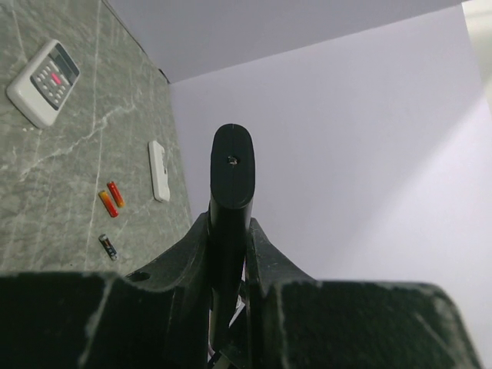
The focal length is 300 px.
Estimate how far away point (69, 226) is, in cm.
35.8
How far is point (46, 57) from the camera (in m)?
0.363
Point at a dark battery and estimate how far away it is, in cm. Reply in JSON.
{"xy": [103, 238], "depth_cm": 41.0}
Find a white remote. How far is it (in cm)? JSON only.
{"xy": [40, 90], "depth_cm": 33.9}
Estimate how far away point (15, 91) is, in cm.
31.0
